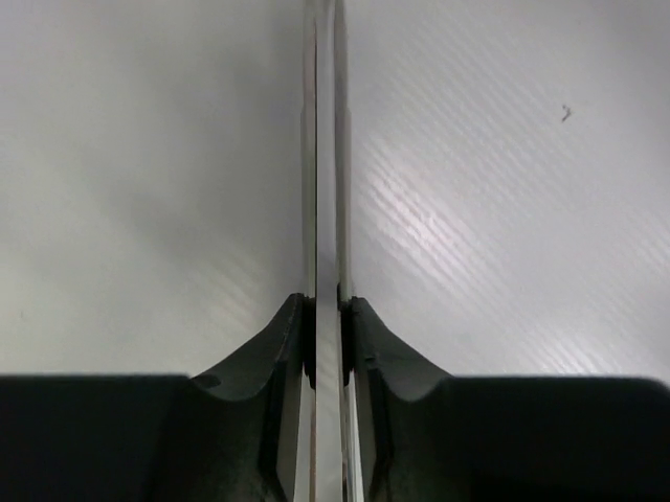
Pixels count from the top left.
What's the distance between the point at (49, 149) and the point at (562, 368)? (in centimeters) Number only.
20.9
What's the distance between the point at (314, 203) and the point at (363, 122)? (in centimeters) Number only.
3.2
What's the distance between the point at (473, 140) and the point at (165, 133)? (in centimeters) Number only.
10.4
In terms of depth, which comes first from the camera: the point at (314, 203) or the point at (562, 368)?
point at (314, 203)
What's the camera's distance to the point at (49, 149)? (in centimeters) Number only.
13.3
